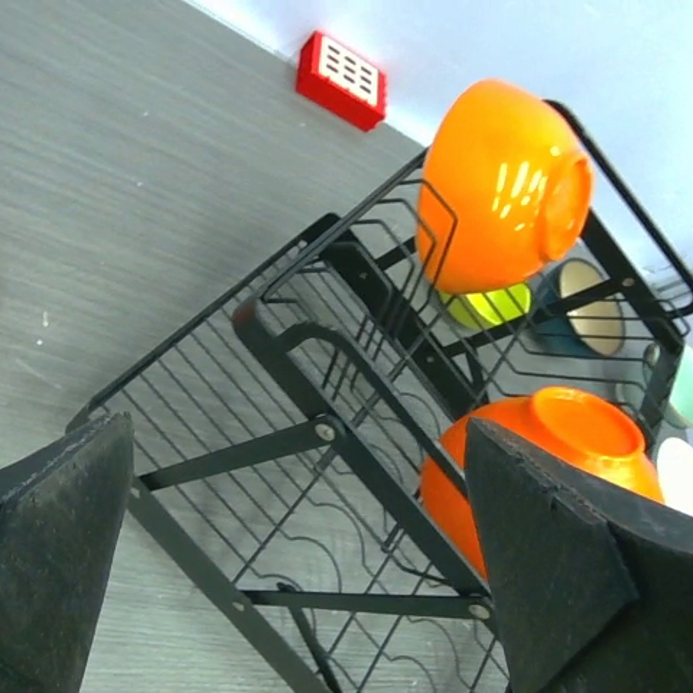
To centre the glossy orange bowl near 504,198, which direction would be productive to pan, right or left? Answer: right
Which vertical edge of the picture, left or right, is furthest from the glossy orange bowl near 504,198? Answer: left
